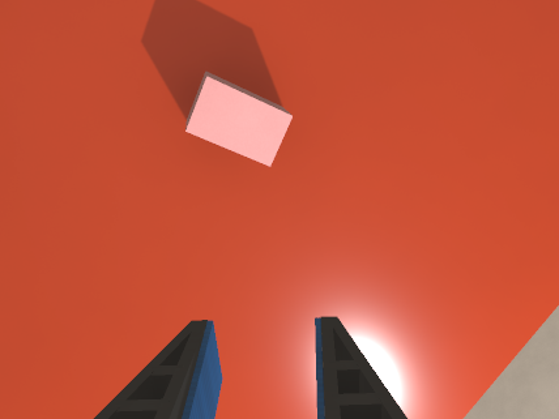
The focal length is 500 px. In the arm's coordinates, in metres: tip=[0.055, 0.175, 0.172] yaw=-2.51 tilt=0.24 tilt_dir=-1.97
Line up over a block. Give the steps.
Block: pixel (238, 119)
Spot straight below the gripper: (227, 171)
Error right in the image: about 0.004 m
Error up in the image: about 0.026 m
Image right, in the arm's axes = (cos(yaw), sin(yaw)) = (cos(-2.51), sin(-2.51)) = (-0.807, -0.590)
Image up, in the arm's axes = (-sin(yaw), cos(yaw)) = (0.590, -0.807)
Move = error right * image right + error up * image up = 0.004 * (-0.807, -0.590) + 0.026 * (0.590, -0.807) = (0.012, -0.023) m
Target = tip + move = (0.055, 0.175) + (0.012, -0.023) = (0.067, 0.152) m
Distance to move = sqrt(0.012^2 + (-0.023)^2) = 0.026 m
Lined up already (within 0.02 m)? 0.026 >= 0.02, so no
